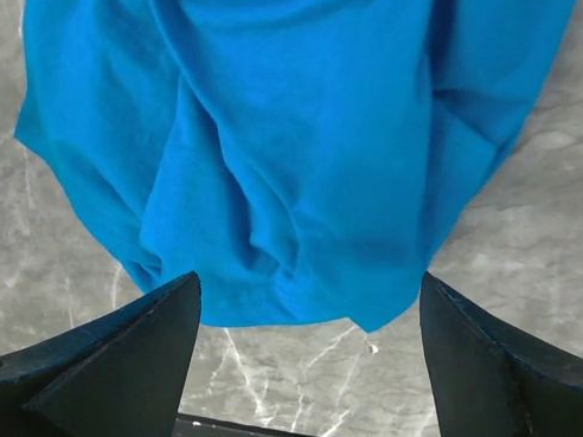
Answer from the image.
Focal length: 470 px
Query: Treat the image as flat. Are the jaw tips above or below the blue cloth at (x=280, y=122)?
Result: below
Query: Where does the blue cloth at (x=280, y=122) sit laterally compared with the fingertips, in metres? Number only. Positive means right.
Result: -0.011
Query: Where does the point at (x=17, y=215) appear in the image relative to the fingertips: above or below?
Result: above
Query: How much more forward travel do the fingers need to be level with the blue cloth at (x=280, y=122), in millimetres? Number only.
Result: 59
